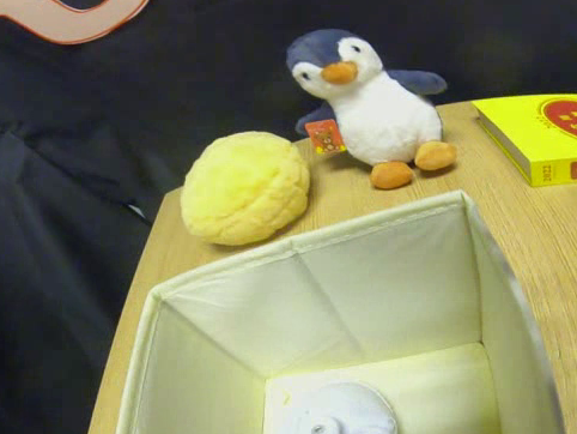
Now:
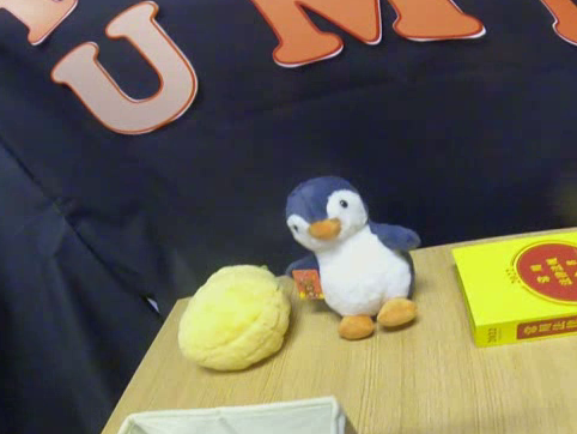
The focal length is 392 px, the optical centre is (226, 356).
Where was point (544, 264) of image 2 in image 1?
[571, 115]
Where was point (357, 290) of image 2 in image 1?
[388, 133]
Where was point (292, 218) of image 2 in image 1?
[299, 66]
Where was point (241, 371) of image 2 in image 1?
[263, 241]
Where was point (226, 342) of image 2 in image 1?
[244, 205]
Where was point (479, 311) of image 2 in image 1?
[527, 149]
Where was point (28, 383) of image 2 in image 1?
[17, 325]
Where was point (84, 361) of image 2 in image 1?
[71, 284]
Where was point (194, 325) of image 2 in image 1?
[200, 194]
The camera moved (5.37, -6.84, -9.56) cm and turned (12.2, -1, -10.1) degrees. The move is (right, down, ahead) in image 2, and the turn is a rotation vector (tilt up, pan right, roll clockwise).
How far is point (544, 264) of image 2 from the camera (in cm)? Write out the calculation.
In image 1: (571, 115)
Lens distortion: too large to triangulate
Depth ~ 37.5 cm
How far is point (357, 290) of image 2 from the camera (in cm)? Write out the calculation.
In image 1: (388, 133)
Lens distortion: too large to triangulate
Depth ~ 47.9 cm
